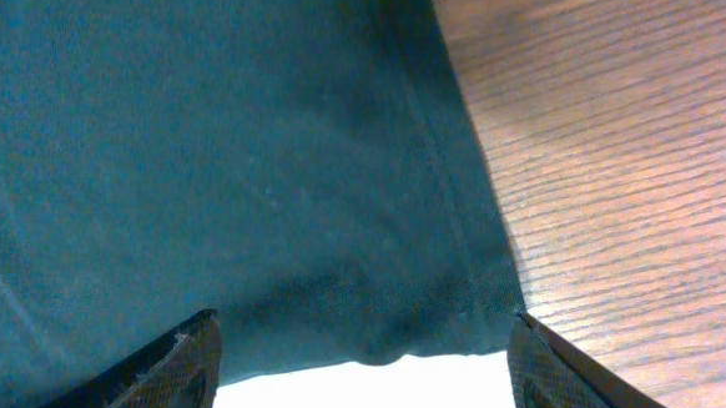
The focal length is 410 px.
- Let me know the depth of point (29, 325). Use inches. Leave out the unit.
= 8.0
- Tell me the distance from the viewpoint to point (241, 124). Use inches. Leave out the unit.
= 6.4
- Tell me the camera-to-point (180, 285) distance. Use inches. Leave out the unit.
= 7.3
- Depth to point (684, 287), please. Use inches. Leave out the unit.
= 6.3
